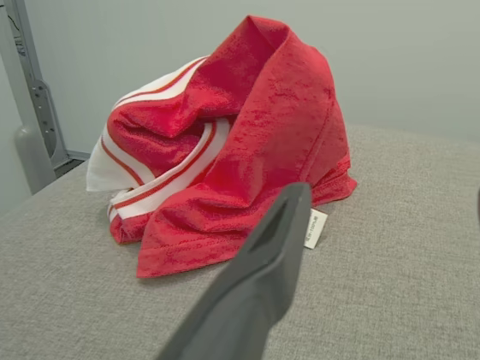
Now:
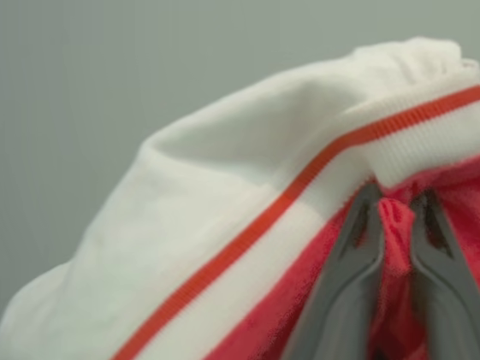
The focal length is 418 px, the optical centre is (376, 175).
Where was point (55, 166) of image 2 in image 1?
out of view
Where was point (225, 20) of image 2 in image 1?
out of view
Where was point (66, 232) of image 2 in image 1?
out of view
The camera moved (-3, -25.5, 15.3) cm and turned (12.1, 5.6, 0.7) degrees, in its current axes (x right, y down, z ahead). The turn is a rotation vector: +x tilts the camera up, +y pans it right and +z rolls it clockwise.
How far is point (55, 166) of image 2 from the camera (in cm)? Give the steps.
Match in image 1: out of view, so can't triangulate
Depth by eye ≈ 56.4 cm
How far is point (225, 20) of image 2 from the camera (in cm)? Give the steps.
Match in image 1: out of view, so can't triangulate
Depth by eye ≈ 50.8 cm
